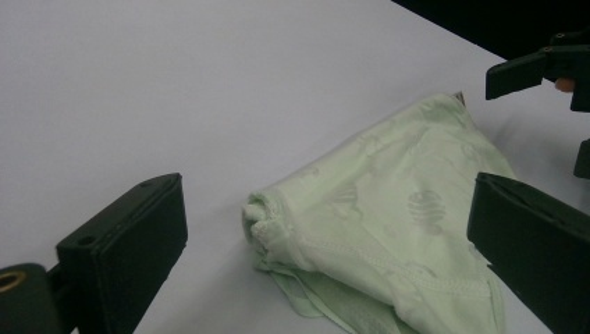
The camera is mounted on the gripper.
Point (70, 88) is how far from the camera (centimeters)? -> 20 cm.
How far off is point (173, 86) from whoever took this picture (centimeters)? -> 23 cm.
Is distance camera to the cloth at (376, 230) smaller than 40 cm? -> Yes.
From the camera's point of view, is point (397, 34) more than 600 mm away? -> No.
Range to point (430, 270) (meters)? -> 0.17 m.
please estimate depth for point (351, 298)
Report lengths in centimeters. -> 14 cm.
